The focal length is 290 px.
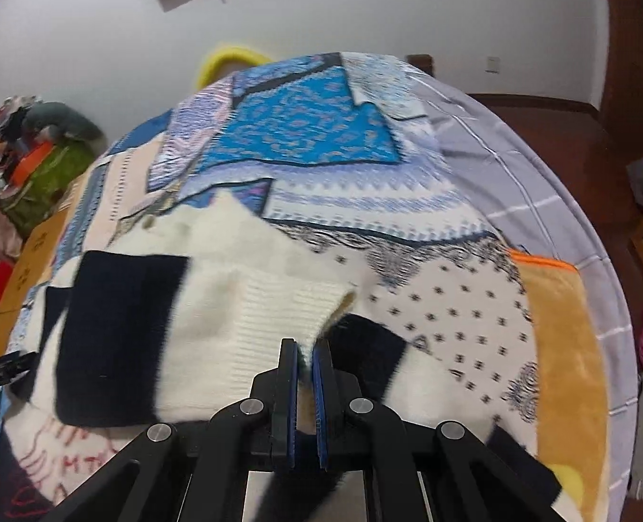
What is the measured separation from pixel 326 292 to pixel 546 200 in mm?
306

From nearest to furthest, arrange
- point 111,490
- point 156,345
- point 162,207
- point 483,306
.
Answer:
point 111,490 → point 156,345 → point 483,306 → point 162,207

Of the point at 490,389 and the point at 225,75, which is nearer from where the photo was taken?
the point at 490,389

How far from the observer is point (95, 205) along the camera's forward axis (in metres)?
0.50

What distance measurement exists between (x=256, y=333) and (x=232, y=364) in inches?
0.74

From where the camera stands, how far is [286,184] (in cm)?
29.1

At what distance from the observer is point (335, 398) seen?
0.08 meters

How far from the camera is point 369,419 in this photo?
0.221 feet

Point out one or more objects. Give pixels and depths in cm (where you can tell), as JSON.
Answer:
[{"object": "sweater", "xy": [223, 306], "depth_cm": 13.9}, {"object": "patchwork bedspread", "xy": [309, 120], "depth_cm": 41.1}, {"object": "yellow plush blanket", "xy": [566, 344]}]

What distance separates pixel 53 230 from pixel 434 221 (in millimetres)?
954

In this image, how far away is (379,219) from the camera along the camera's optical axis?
0.26 meters

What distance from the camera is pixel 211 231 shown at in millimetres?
215

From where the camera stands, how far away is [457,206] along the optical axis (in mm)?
261

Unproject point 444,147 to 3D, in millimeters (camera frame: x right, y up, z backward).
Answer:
(165, 153, -350)

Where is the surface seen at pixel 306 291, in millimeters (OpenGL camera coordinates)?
(-7, -14, -136)

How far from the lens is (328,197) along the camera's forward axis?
28.4 centimetres

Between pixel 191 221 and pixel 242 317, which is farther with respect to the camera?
pixel 191 221

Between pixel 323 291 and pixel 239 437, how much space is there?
83 millimetres
